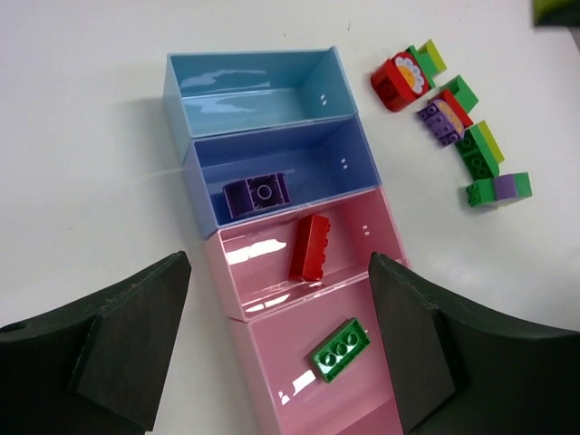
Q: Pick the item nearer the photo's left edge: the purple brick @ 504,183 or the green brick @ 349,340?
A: the green brick
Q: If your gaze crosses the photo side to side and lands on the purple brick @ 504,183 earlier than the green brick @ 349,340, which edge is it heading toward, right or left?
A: left
